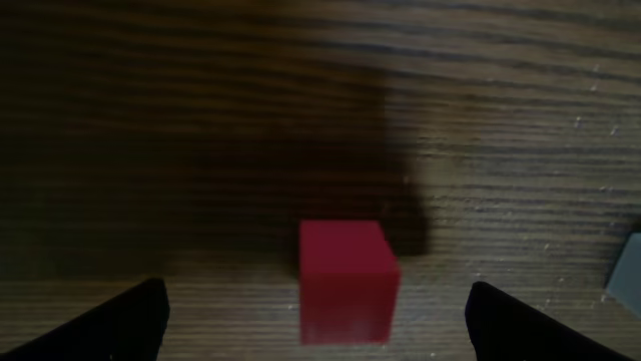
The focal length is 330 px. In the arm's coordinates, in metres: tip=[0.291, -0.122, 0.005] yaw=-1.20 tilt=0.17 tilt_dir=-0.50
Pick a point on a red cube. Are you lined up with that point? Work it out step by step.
Red cube: at (348, 281)
Spot straight below the gripper: (314, 301)
Offset right in the image ~ 0.009 m
Offset up in the image ~ 0.014 m
Image right, in the arm's axes = (cos(yaw), sin(yaw)) = (cos(-1.20), sin(-1.20)) = (0.362, -0.932)
Image up, in the arm's axes = (-sin(yaw), cos(yaw)) = (0.932, 0.362)
Move = offset right * image right + offset up * image up = 0.009 * (0.362, -0.932) + 0.014 * (0.932, 0.362) = (0.016, -0.003) m
Goal = tip + move = (0.291, -0.122) + (0.016, -0.003) = (0.307, -0.125) m
Length of the move = sqrt(0.016**2 + (-0.003)**2) = 0.016 m
Lined up (within 0.02 m)? 0.016 < 0.02, so yes
